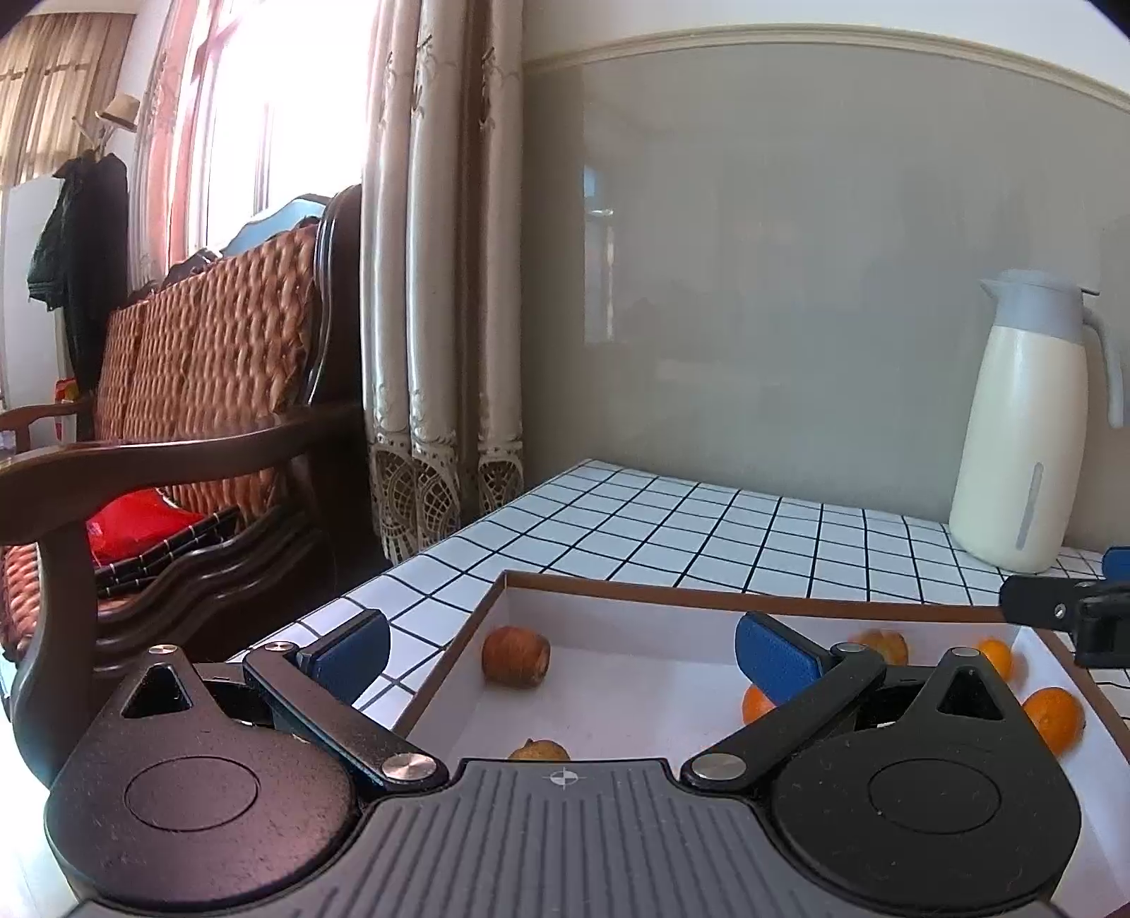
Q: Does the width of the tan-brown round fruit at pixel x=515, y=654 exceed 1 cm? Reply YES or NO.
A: YES
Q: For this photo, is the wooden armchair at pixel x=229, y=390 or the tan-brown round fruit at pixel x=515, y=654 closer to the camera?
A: tan-brown round fruit
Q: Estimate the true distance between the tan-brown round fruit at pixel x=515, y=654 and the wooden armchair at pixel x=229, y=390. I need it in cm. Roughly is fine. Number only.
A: 76
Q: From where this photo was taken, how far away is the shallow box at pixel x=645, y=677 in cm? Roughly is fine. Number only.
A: 26
